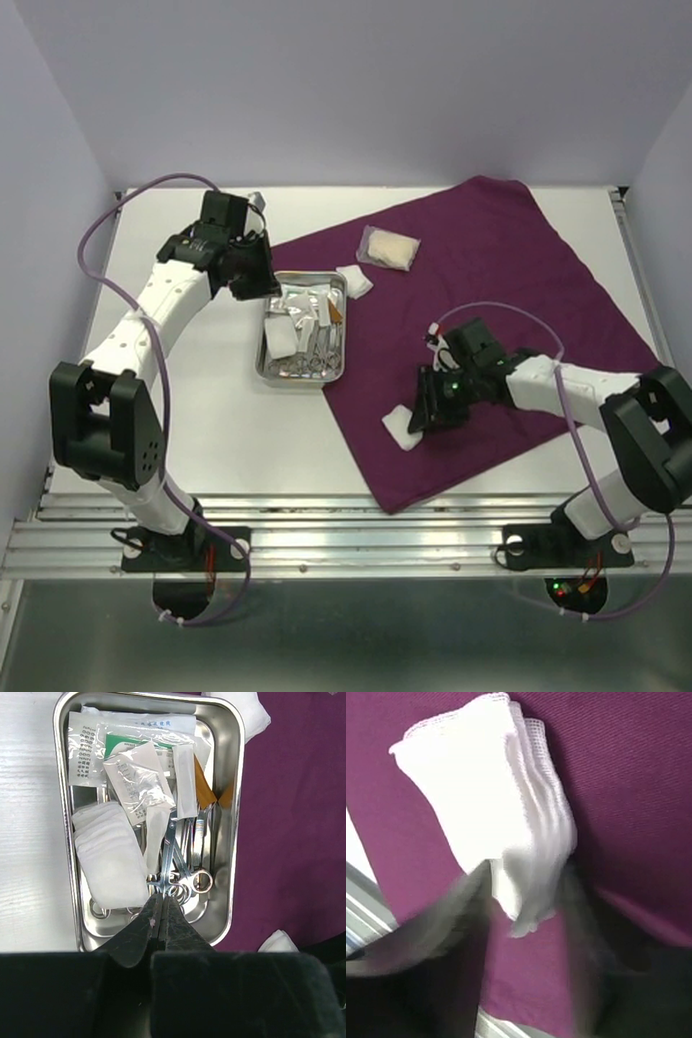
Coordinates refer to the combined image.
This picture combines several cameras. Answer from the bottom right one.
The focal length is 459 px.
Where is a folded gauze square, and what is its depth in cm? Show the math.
Position in the image: (482, 792)
Edge pixels: (450, 712), (556, 884)
Size in the image = √((556 − 450)² + (884 − 712)²) = 202 px
True size ≈ 6.1 cm
Depth = focal length × true size ÷ size in the image = 459 × 6.1 ÷ 202 = 13.9 cm
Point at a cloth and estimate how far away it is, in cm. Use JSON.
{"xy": [691, 699], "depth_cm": 9.8}
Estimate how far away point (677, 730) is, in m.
0.103
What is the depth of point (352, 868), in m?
0.267
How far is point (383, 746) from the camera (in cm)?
17.3
